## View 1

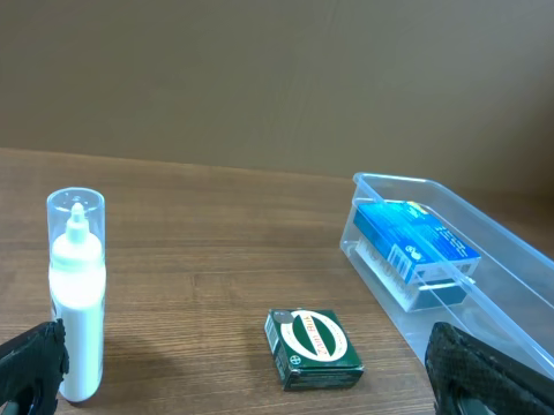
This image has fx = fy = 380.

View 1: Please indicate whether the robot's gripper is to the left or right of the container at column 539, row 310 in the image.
left
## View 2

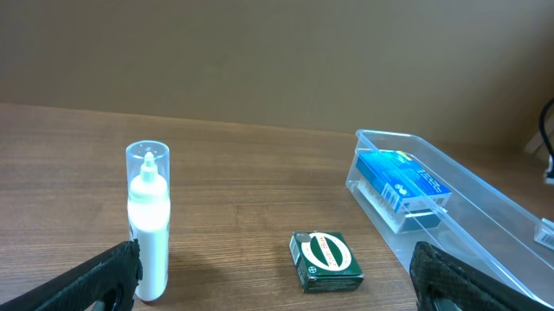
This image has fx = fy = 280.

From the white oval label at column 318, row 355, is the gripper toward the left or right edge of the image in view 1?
left
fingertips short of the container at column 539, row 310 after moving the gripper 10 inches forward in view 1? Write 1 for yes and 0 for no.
0
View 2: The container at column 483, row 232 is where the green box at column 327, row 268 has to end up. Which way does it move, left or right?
right
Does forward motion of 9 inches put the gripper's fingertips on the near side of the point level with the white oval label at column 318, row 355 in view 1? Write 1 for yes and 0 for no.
0
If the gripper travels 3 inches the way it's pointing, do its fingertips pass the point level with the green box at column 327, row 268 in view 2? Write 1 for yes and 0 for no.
0
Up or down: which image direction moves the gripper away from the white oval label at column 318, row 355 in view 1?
up
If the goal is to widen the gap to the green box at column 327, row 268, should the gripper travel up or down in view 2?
up
